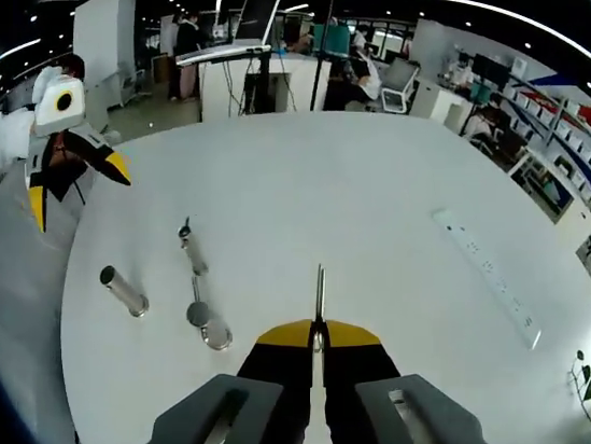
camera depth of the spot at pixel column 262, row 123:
51 cm
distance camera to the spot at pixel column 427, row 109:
246 cm
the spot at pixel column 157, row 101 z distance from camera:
288 cm
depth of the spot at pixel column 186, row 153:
40 cm
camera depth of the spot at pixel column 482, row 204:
38 cm
